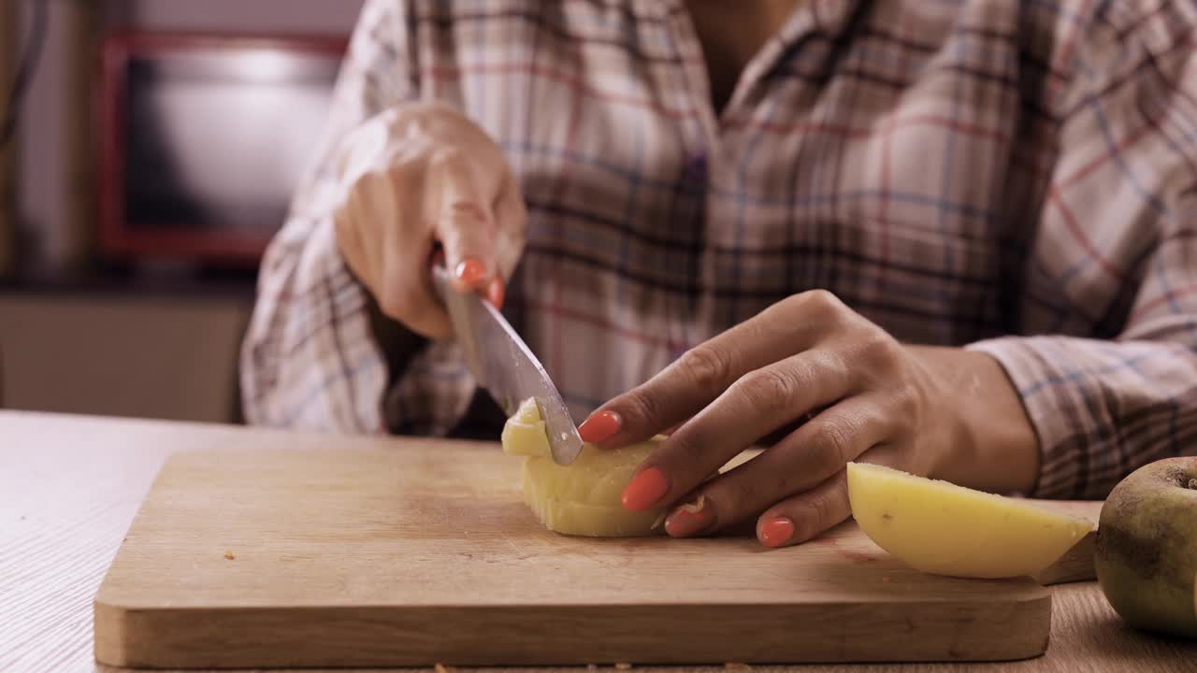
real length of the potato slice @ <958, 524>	0.07 metres.
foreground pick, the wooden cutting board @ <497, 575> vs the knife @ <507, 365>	The wooden cutting board.
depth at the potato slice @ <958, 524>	0.56 metres.
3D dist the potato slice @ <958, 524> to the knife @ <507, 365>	0.22 metres.
